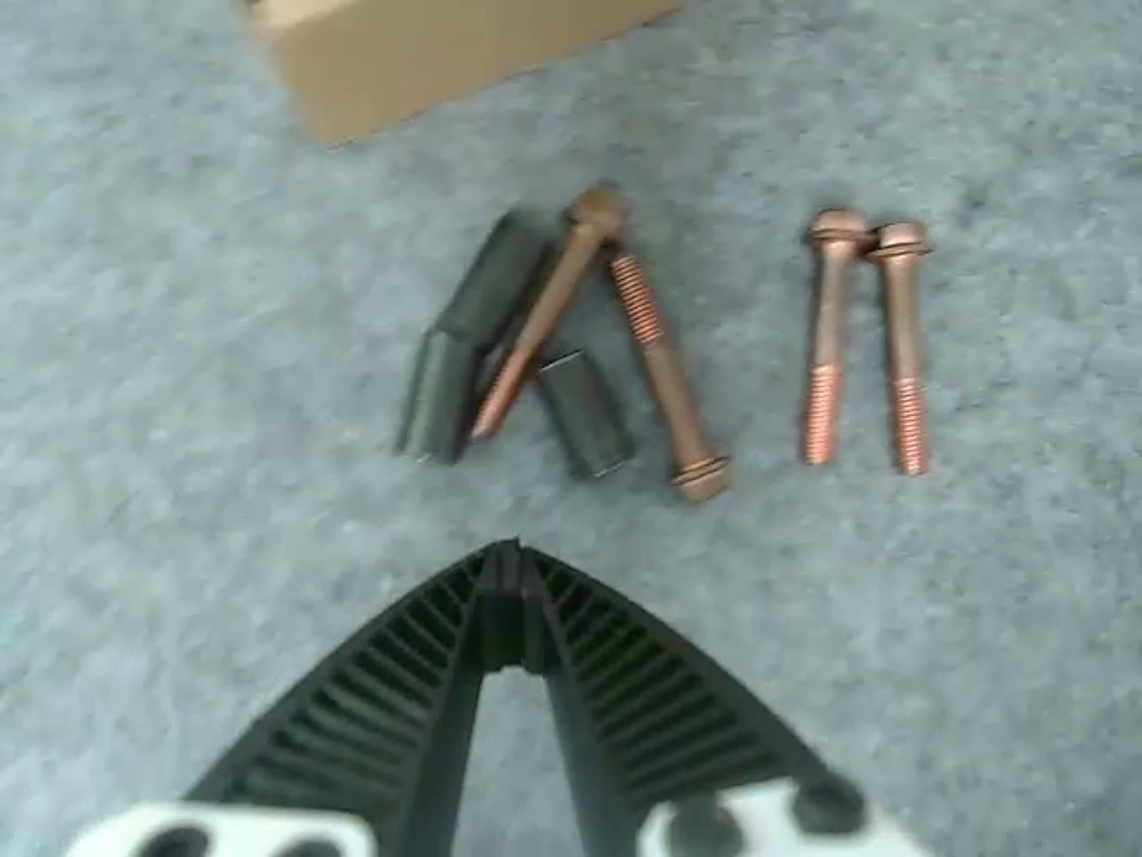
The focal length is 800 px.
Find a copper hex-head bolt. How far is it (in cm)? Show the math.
Pixel: (902, 241)
Edges: (899, 224), (899, 468)
Size in pixels = 468 - 224 = 244 px
Physical size ≈ 7.3 cm
Distance = focal length × physical size / size in pixels = 800 × 7.3 / 244 = 23.9 cm
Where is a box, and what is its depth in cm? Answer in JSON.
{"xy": [363, 63], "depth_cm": 19.2}
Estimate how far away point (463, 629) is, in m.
0.11
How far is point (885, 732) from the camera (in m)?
0.25
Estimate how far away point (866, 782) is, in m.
0.25
